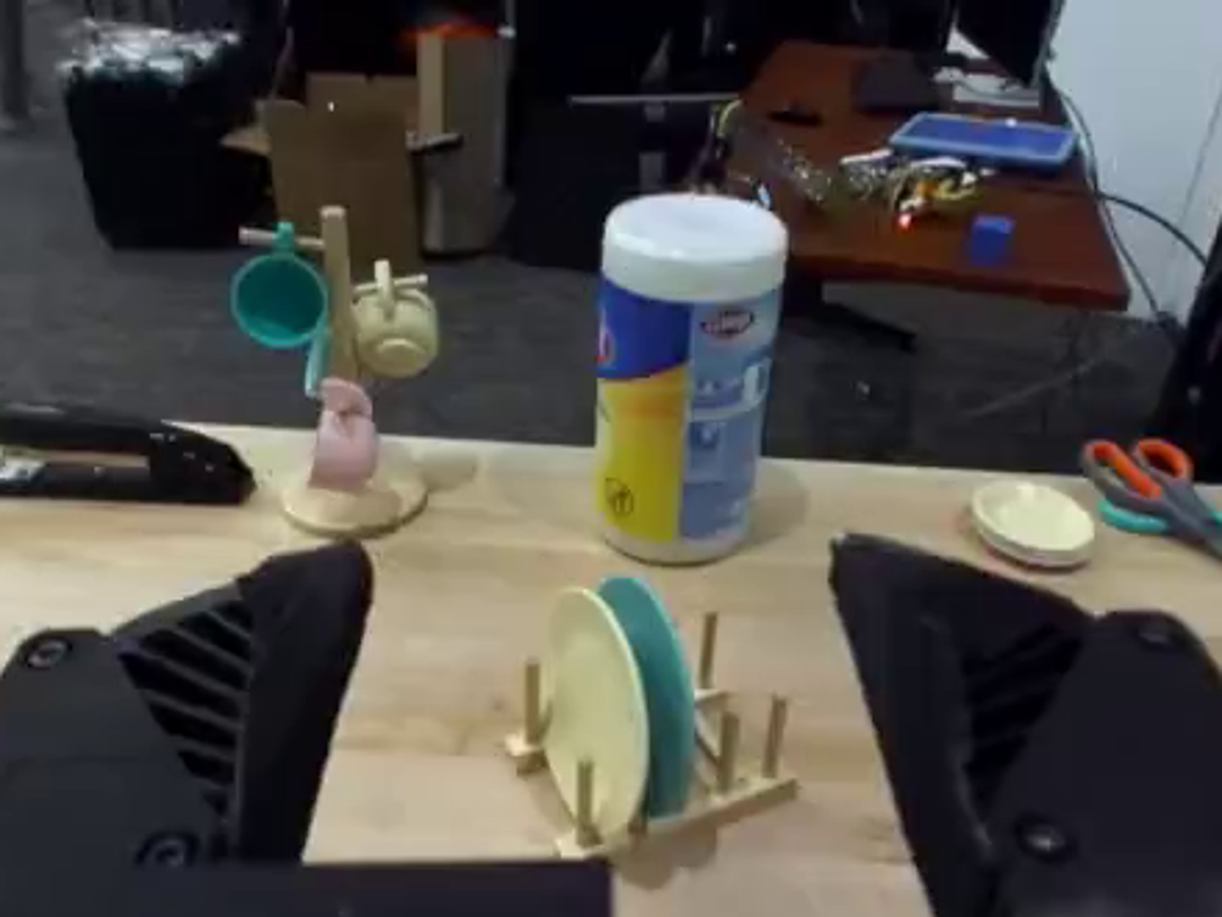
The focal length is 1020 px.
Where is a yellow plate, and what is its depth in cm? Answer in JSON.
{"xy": [598, 732], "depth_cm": 47.0}
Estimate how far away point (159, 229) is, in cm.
339.4
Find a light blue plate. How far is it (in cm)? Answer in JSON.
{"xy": [623, 593], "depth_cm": 46.9}
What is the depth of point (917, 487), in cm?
75.9
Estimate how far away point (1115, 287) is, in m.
1.36
